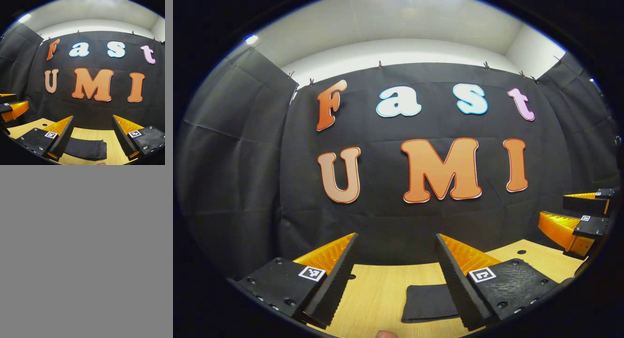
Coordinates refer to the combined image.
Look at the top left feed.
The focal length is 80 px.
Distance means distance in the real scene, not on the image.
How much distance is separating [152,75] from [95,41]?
73.0 cm

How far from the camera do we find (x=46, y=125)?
554mm

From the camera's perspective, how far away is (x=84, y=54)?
0.684m

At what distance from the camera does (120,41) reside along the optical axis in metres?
0.597

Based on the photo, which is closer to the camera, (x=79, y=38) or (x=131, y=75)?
(x=131, y=75)

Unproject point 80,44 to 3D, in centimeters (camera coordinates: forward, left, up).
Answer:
(71.9, 3.5, 48.7)

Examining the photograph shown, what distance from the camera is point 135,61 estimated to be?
0.531 m

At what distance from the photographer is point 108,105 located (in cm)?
56.5

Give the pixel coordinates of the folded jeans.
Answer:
[87, 148]

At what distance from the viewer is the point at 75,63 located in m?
0.697

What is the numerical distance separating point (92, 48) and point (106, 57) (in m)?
0.185

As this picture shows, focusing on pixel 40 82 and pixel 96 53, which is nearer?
pixel 96 53

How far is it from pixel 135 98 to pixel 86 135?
574 millimetres

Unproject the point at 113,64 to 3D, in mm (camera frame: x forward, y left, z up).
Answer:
(587, -274, 181)

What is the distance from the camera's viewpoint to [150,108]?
0.441 metres

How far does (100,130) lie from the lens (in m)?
0.564

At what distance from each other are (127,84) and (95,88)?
28.2 centimetres
